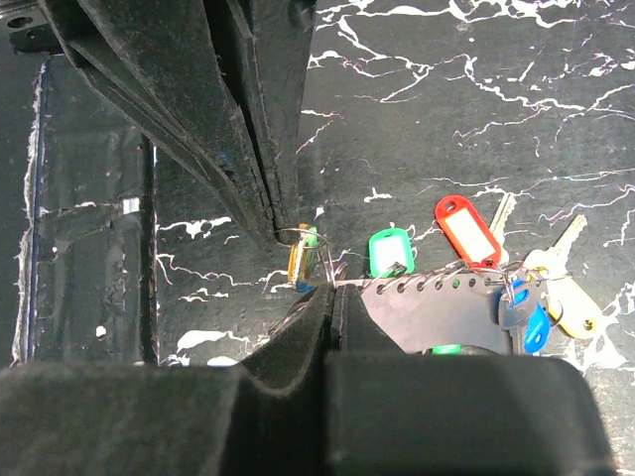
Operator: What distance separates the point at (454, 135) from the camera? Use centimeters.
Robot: Approximately 25.6 centimeters
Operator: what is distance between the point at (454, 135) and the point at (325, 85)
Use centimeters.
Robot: Approximately 8.7 centimeters
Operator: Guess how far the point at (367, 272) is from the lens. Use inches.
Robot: Approximately 9.5 inches
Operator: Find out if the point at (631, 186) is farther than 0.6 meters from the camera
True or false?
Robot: False
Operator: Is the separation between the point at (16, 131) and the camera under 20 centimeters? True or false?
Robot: False
